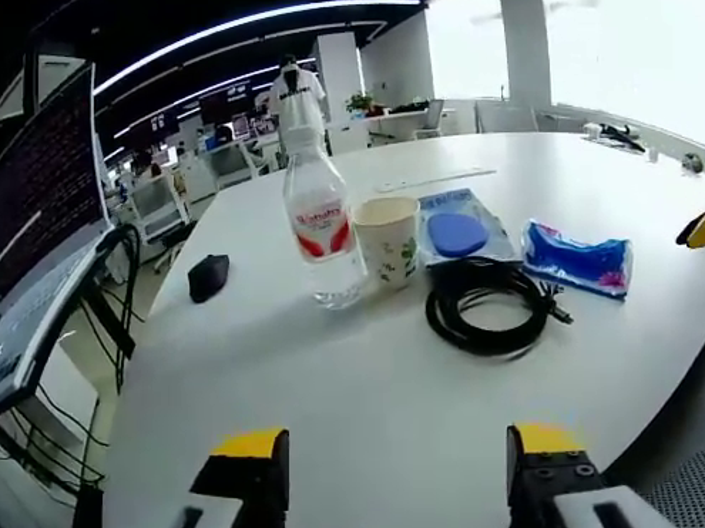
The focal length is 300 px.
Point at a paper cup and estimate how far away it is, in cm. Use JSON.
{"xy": [388, 246], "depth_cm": 27.5}
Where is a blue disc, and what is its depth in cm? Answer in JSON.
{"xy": [455, 229], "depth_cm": 38.7}
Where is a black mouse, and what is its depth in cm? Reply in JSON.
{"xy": [207, 275], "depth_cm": 34.7}
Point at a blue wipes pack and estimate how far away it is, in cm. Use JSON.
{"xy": [580, 261], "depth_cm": 29.9}
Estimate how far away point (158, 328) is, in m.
0.312
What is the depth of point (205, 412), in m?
0.209
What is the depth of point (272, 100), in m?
2.149
